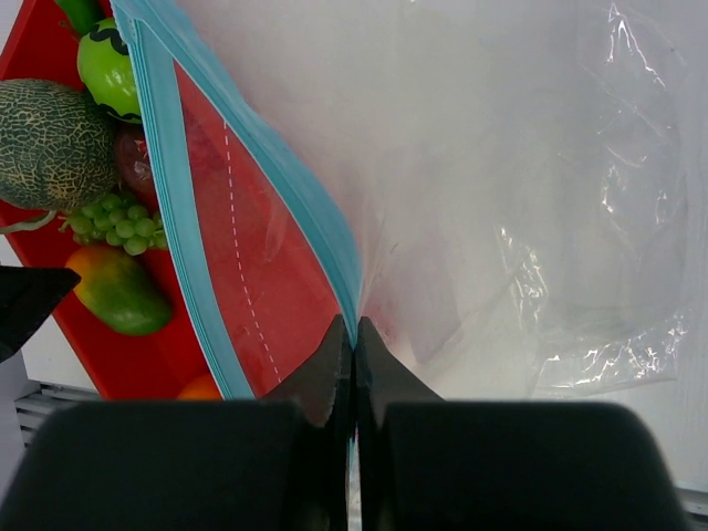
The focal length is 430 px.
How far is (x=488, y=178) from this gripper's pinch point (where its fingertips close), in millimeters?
205

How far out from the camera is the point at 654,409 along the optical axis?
0.293 m

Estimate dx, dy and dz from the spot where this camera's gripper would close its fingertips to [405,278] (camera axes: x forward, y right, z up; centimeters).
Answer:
(19.3, 3.9, 1.3)

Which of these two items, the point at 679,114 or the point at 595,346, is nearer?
the point at 679,114

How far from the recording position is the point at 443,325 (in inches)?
13.37

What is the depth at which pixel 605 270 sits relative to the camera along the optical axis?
0.949ft

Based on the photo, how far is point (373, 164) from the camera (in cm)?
34.3

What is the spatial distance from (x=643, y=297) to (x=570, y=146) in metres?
0.110

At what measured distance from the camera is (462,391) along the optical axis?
0.345 metres

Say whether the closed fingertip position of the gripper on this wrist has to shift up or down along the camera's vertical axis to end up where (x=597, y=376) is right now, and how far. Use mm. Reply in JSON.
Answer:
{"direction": "down", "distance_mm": 56}

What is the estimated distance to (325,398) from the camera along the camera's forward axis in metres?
0.079

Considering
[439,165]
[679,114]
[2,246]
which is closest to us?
[679,114]

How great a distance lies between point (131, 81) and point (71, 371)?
42.9cm

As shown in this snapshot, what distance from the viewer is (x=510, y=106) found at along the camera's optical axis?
0.966 feet

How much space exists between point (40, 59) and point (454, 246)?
0.420m

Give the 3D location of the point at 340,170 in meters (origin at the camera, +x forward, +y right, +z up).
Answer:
(0.352, -0.015, 0.081)

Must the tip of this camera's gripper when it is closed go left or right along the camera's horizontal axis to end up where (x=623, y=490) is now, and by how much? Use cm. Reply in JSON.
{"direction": "right", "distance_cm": 2.1}

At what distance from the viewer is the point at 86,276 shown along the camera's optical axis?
0.426 m

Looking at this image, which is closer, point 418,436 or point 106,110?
point 418,436

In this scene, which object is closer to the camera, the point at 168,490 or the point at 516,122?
the point at 168,490

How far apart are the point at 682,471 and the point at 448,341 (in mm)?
178

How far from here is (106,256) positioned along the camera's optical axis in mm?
437

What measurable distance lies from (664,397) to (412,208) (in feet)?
0.714

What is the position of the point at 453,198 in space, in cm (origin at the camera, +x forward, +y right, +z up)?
(32.3, 7.0, 5.3)

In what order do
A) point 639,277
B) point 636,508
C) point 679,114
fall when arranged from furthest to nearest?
1. point 639,277
2. point 679,114
3. point 636,508

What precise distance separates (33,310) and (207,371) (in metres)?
0.193

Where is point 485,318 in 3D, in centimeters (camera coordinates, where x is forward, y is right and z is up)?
(32.9, 9.6, -3.6)
